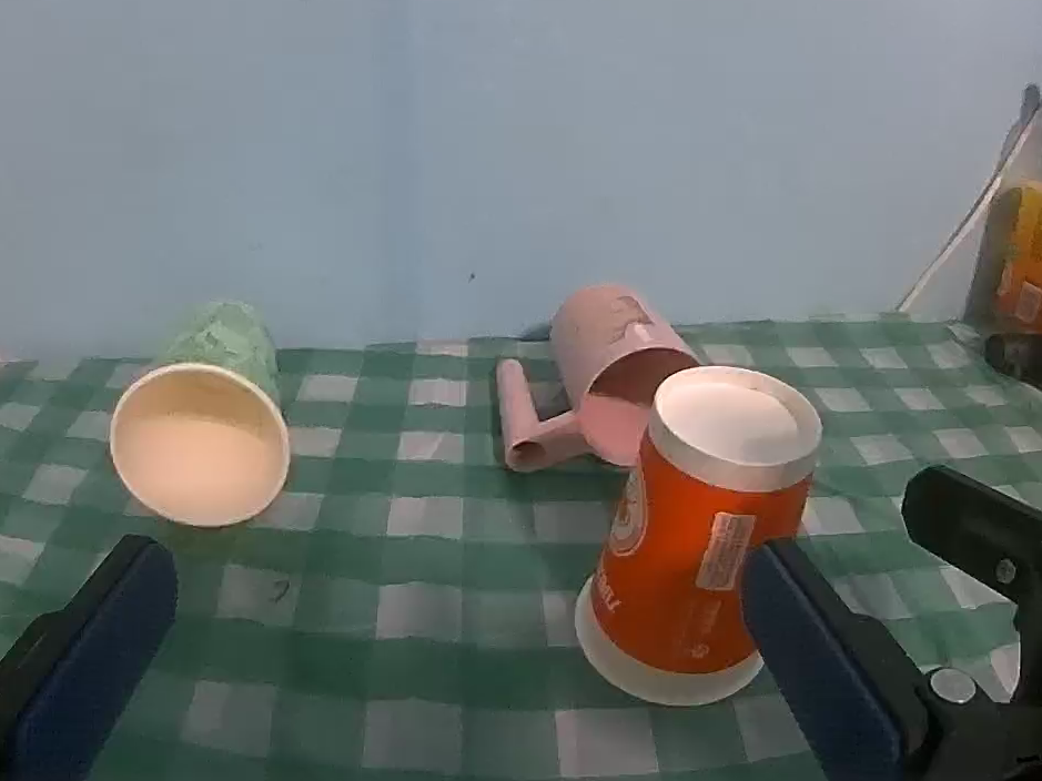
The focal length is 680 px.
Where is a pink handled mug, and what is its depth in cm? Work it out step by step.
Location: (616, 351)
Edge pixels: (509, 467), (664, 320)
Size in pixels = √((664 - 509)² + (467 - 320)²) = 214 px
Physical size ≈ 11.1 cm
Distance = focal length × physical size / size in pixels = 680 × 11.1 / 214 = 35.3 cm
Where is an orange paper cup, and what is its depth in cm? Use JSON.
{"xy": [727, 456], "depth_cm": 19.0}
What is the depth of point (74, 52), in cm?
36.3
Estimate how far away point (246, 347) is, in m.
0.33
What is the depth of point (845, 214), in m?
0.46
